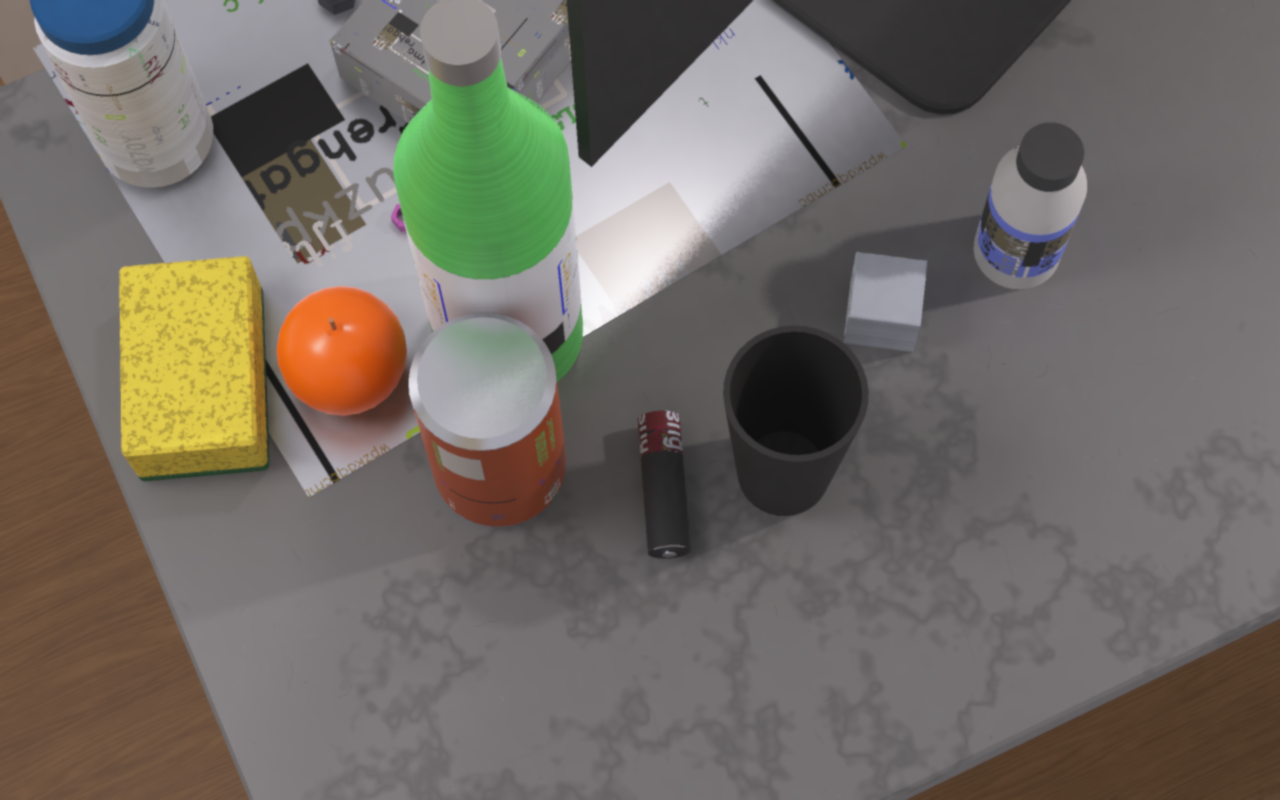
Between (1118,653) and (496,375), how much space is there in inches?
13.06

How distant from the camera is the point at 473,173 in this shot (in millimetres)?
931

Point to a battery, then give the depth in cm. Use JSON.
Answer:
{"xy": [664, 485], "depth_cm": 109.6}

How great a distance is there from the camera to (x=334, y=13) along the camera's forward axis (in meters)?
1.211

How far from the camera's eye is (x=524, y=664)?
3.566 ft

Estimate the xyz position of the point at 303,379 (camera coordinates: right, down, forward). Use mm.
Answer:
(-162, -10, 1089)

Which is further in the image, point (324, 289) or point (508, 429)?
point (324, 289)

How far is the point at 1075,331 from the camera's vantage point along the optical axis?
1.145 m

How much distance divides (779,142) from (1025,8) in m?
0.151

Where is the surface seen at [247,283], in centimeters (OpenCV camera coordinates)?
(-19.3, -5.7, 111.3)

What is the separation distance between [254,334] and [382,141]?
139mm

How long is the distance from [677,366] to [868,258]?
110mm

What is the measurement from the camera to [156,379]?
109.6cm

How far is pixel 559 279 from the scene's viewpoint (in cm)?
103.2

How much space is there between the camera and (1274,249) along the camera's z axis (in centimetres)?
116.0

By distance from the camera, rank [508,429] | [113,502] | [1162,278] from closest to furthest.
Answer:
[508,429] < [1162,278] < [113,502]

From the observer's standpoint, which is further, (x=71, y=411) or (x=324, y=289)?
(x=71, y=411)

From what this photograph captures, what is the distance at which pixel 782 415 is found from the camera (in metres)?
1.107

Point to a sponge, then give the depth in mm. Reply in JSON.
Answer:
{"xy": [193, 369], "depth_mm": 1097}
